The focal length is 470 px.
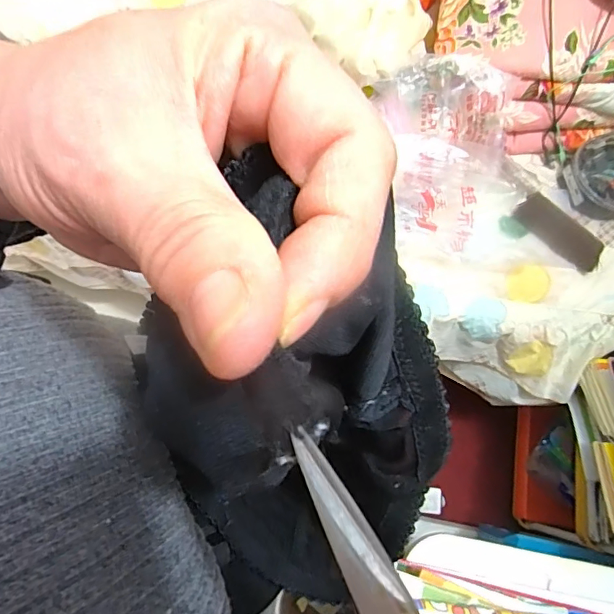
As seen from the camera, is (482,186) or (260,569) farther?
(482,186)

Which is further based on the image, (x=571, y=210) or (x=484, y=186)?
(x=571, y=210)

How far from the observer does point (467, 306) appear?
92.7cm

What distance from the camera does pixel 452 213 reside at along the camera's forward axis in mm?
912

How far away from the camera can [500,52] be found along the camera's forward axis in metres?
0.93

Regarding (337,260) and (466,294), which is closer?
(337,260)

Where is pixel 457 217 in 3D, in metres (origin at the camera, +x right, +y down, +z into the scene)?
(0.293, -0.175, 0.914)

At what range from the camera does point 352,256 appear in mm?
83

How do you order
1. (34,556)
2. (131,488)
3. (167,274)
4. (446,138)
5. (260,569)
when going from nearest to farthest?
(167,274)
(34,556)
(131,488)
(260,569)
(446,138)

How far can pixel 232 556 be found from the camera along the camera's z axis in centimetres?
27.0

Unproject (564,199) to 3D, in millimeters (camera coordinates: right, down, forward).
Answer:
(562, -235, 1022)

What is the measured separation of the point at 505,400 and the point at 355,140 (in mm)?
1129

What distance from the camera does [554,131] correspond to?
1022 millimetres

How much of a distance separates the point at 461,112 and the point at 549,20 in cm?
26.1

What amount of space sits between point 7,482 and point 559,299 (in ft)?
3.25

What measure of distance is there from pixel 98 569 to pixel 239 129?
147 millimetres

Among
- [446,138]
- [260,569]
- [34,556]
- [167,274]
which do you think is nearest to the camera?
[167,274]

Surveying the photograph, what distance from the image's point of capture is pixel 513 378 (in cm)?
104.4

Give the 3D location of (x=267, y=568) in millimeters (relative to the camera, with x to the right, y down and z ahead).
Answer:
(-23, 150, 274)

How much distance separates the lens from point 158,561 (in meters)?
0.18

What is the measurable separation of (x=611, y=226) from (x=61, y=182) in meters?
1.15

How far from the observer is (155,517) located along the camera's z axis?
0.19 meters

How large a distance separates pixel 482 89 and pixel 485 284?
388 millimetres
